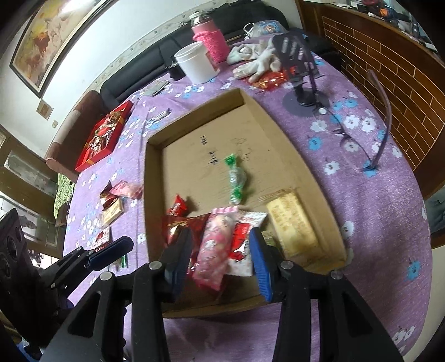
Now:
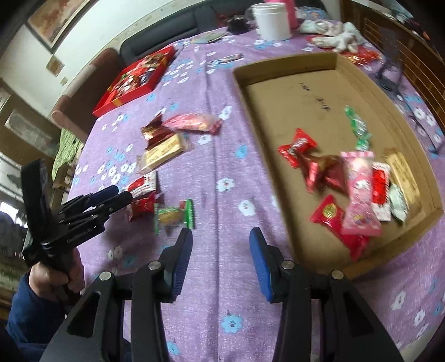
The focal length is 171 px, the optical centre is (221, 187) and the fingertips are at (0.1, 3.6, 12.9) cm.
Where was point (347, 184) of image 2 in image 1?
[201, 243]
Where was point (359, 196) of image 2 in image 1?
[203, 255]
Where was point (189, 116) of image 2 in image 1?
[122, 186]
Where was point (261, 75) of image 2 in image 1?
[171, 137]
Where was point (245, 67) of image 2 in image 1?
[155, 135]
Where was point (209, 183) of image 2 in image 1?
[133, 237]
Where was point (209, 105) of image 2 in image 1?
[139, 171]
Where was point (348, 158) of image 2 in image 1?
[212, 217]
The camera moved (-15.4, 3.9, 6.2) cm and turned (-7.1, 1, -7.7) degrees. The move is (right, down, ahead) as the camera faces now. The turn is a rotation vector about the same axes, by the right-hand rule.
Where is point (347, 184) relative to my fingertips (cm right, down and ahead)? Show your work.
In image 1: (201, 243)
Lens distortion: too large to triangulate
Depth by eye: about 13.0 cm
Right of the camera: about 12.0 cm
Down from the camera: about -0.2 cm
Offset = (right, down, depth) - fingertips = (12.0, -0.2, 13.0) - (0.1, 3.6, 12.9) = (11.9, -3.8, 0.1) cm
Between the fingers? no
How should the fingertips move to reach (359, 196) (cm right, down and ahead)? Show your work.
In image 1: (203, 255)
Lens distortion: too large to triangulate
Depth by eye: about 11.6 cm
Right of the camera: about 12.4 cm
Down from the camera: about 0.9 cm
Offset = (right, down, depth) - fingertips = (12.4, 0.9, 11.6) - (0.1, 3.6, 12.9) = (12.3, -2.7, -1.3) cm
Between the fingers? no
